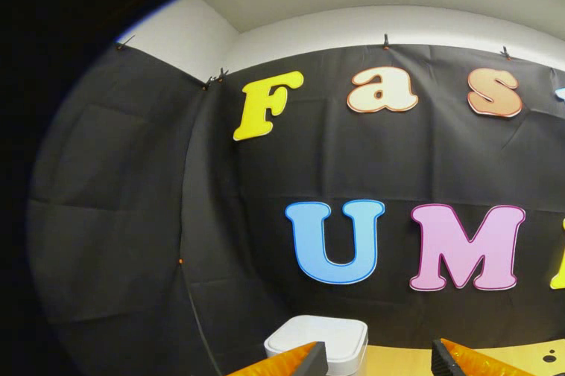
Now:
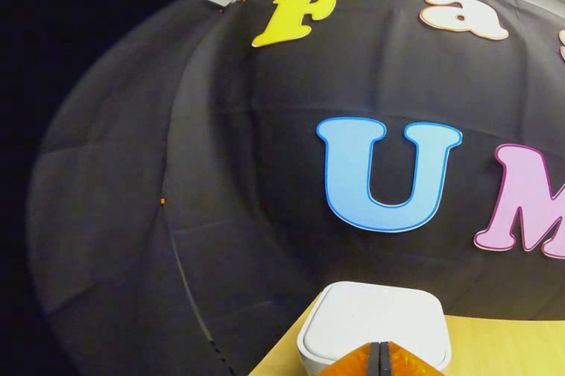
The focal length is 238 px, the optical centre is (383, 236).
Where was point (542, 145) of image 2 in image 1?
[451, 199]
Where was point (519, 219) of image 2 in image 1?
[443, 263]
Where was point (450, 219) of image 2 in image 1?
[390, 269]
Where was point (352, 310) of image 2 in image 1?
[304, 331]
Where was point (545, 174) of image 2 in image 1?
[458, 223]
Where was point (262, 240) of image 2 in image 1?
[256, 293]
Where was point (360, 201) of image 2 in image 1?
[321, 263]
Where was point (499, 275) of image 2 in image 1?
[441, 310]
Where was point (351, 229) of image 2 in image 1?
[319, 284]
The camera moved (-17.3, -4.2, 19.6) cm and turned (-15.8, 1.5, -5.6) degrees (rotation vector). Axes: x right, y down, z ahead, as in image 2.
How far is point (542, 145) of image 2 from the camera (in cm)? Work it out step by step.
In image 1: (451, 199)
Lens distortion: too large to triangulate
Depth by eye: about 44.1 cm
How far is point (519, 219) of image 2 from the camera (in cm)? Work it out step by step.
In image 1: (443, 263)
Lens distortion: too large to triangulate
Depth by eye: about 53.8 cm
